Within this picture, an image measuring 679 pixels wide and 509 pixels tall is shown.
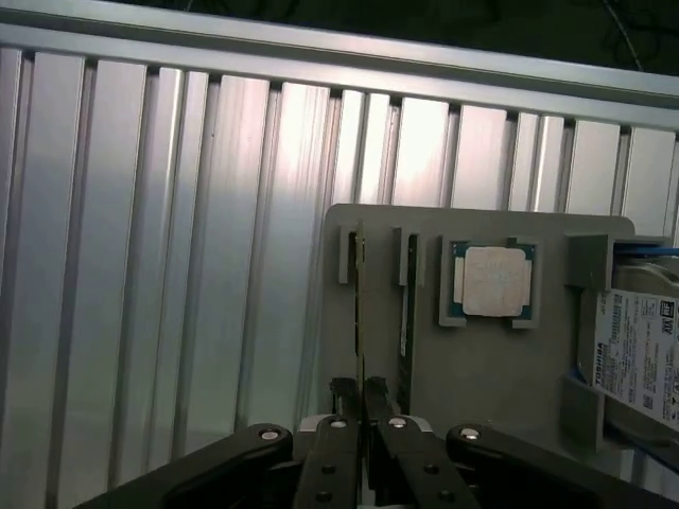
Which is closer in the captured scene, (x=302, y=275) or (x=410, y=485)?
(x=410, y=485)

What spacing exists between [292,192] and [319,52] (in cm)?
9.2

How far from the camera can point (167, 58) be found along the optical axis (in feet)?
0.88

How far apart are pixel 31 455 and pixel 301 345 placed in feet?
0.61

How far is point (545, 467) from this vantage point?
8.5cm

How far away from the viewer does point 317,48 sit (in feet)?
0.87

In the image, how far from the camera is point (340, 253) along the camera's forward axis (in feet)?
0.84

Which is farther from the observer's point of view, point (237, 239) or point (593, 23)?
point (593, 23)

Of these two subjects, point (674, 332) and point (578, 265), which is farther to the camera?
point (578, 265)

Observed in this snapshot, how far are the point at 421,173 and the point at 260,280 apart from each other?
0.13 m

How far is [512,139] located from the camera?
27.9cm

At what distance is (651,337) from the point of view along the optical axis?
0.680ft

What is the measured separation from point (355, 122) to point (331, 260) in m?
0.09

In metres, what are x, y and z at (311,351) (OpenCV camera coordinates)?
(-0.018, 0.060, 0.273)

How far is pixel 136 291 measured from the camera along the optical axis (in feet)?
0.88

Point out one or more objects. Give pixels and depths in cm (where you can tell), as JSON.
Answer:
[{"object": "neighbour stick", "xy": [406, 297], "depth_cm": 26.4}, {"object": "slatted table", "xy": [160, 265], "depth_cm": 26.9}, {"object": "ram", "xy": [361, 301]}, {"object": "grey holder", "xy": [477, 360], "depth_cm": 26.9}]

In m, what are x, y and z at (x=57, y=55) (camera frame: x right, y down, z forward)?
(-0.181, -0.131, 0.266)

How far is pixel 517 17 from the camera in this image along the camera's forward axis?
3.618 feet
